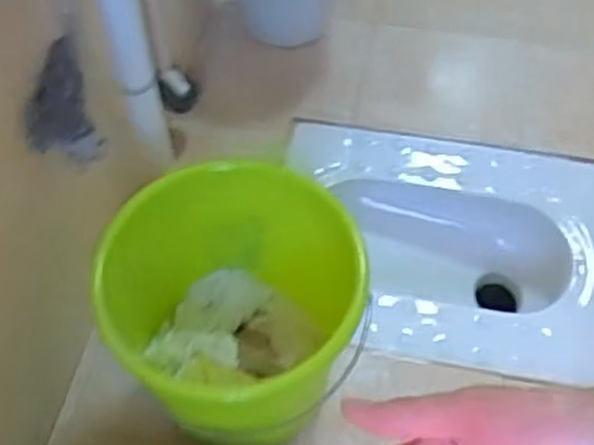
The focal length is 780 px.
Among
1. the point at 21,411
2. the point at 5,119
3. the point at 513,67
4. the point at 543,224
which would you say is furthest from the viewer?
the point at 513,67

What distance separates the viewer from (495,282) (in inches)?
55.47

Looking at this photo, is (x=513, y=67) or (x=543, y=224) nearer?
(x=543, y=224)

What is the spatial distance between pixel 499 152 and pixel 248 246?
54.5 centimetres

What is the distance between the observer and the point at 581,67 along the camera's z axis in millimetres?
1575

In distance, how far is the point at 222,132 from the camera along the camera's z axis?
4.579 feet

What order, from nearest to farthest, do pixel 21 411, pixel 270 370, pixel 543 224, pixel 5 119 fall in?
pixel 5 119, pixel 21 411, pixel 270 370, pixel 543 224

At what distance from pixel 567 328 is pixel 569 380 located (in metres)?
0.08

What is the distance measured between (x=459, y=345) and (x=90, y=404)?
546 millimetres

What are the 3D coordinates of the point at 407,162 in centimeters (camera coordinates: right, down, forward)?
(19.5, -10.6, 140.1)

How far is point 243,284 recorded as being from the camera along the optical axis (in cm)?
110.8

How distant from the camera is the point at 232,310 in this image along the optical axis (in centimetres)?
110.4

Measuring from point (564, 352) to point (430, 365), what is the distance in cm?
20.5

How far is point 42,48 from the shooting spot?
0.80m

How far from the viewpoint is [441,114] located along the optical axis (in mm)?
1661

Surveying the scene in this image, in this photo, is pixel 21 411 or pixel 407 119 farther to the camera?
pixel 407 119

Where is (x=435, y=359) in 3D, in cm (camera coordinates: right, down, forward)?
(20.6, 20.5, 116.9)

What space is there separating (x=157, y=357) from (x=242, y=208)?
22.8 cm

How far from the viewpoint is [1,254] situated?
871 millimetres

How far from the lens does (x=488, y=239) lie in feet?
4.52

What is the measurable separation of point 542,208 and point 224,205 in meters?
0.62

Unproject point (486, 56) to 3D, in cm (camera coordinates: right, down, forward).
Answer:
(38.0, -33.2, 159.8)

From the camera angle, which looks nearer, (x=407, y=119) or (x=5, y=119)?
(x=5, y=119)
